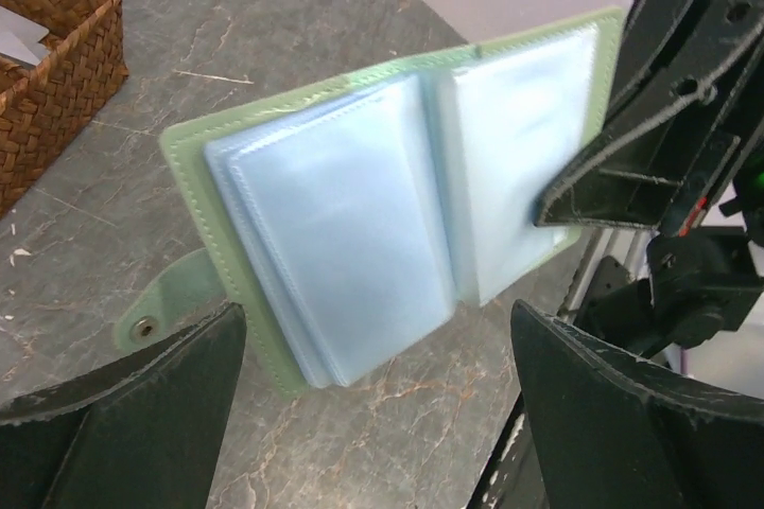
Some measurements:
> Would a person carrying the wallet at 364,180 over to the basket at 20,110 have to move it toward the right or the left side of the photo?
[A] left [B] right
A
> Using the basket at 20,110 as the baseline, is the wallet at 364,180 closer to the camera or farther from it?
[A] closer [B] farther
A
